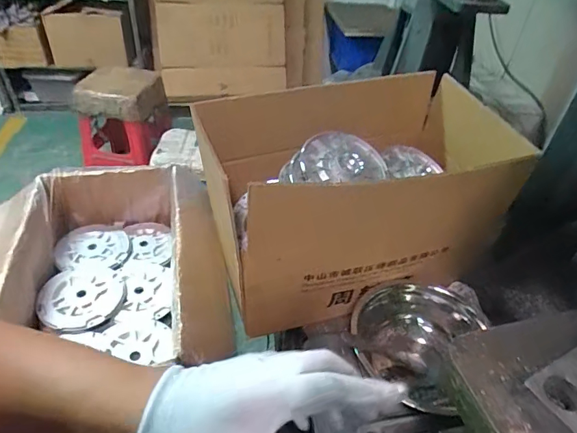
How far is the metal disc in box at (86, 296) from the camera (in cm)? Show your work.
Opposite edges: (36, 300), (124, 300)
Actual size ≈ 15.5 cm
Size in the image = 124 - 36 = 88 px
Focal length ≈ 430 px
Depth = focal length × actual size / size in the image = 430 × 15.5 / 88 = 75.7 cm
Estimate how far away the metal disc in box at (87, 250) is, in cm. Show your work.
Opposite edges: (54, 249), (131, 245)
Actual size ≈ 15.2 cm
Size in the image = √((131 - 54)² + (249 - 245)²) = 77 px
Depth = focal length × actual size / size in the image = 430 × 15.2 / 77 = 84.9 cm
